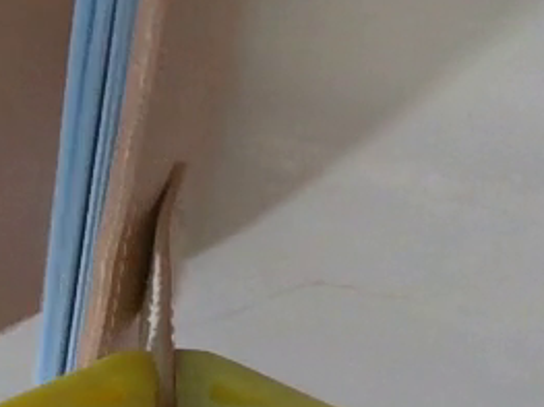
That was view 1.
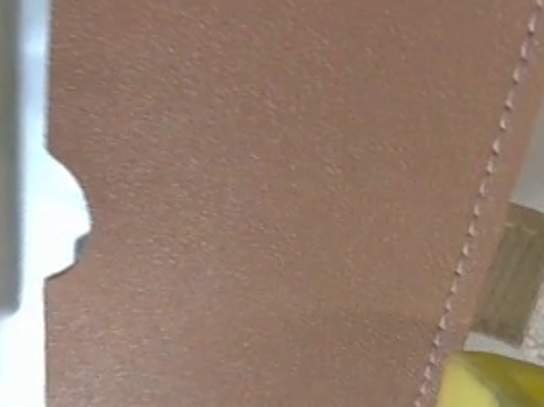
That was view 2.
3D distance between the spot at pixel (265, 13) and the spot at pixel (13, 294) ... 6.5 centimetres
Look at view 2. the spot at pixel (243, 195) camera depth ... 10.5 centimetres
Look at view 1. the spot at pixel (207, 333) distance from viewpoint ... 20.5 centimetres
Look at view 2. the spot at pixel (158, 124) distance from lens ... 10.1 centimetres
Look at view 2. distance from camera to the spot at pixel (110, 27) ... 9.6 centimetres
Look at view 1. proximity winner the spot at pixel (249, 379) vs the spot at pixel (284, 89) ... the spot at pixel (249, 379)
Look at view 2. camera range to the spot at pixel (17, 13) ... 10.4 centimetres
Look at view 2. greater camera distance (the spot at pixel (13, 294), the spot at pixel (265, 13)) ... the spot at pixel (13, 294)
